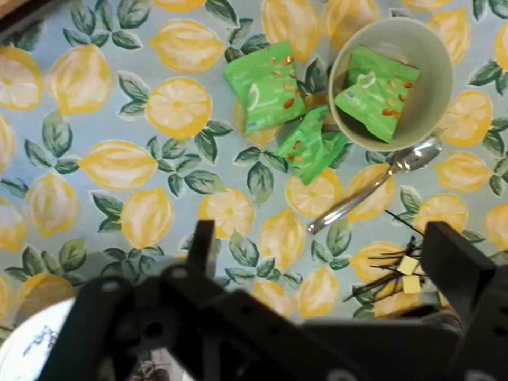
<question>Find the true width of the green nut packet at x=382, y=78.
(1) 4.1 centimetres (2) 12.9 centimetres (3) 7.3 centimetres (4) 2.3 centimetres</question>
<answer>3</answer>
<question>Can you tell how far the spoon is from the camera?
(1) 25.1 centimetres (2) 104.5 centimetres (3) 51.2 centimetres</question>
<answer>3</answer>
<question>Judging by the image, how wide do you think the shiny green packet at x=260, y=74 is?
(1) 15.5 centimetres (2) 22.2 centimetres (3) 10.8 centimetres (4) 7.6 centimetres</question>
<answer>4</answer>
